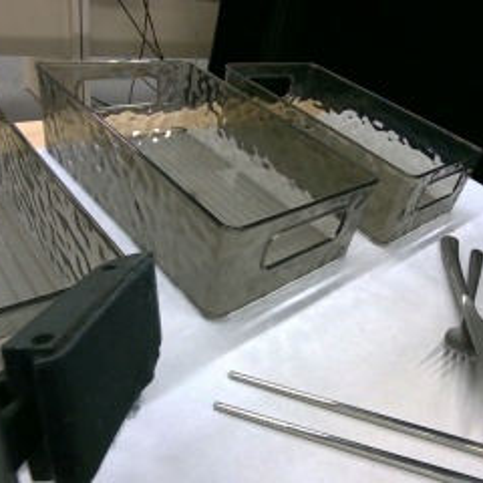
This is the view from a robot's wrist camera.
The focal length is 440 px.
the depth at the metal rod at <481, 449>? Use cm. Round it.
Estimated at 26 cm.

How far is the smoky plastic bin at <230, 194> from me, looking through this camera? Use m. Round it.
Around 0.41 m.

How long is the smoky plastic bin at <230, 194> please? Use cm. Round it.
Maybe 28 cm.

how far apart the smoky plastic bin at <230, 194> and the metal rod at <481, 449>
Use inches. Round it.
Roughly 11 in in a straight line.

